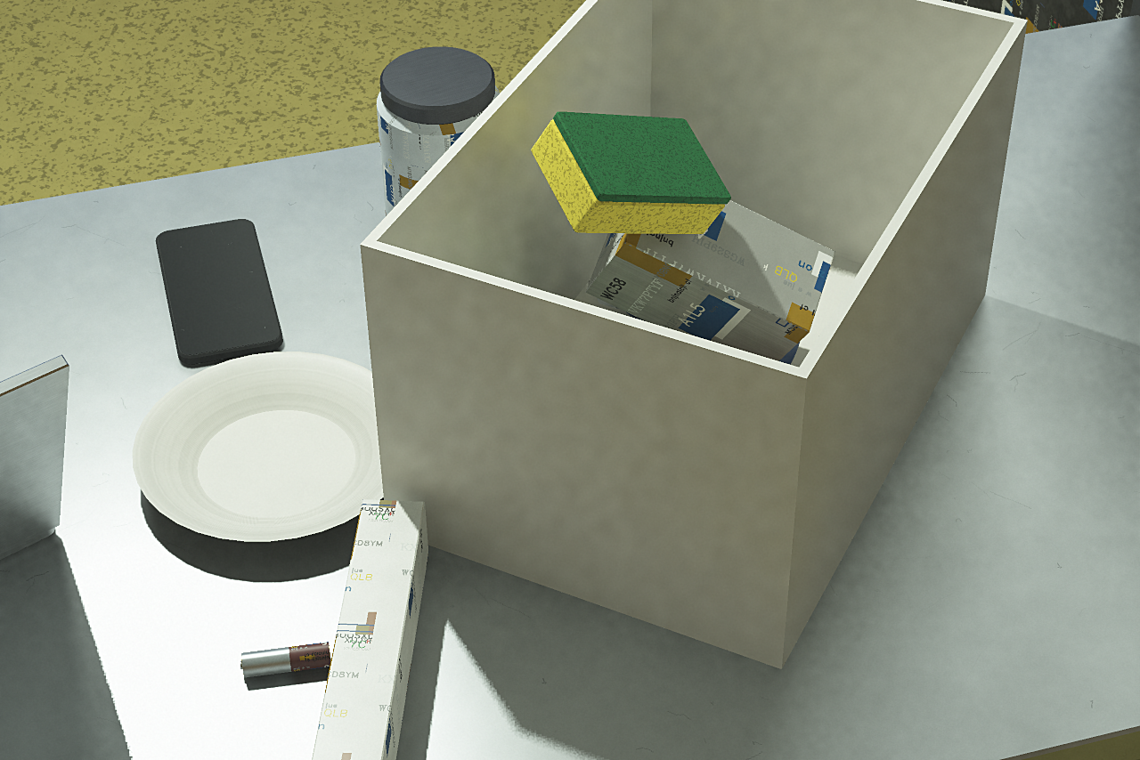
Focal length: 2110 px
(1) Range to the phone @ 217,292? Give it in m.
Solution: 1.46 m
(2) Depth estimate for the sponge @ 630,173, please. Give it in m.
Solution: 1.21 m
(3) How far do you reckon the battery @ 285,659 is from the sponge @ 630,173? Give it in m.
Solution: 0.34 m
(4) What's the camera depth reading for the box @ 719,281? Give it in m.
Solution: 1.28 m
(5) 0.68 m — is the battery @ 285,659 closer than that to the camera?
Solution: No
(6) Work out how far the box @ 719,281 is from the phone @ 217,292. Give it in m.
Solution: 0.38 m
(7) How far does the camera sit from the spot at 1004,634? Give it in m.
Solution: 1.22 m
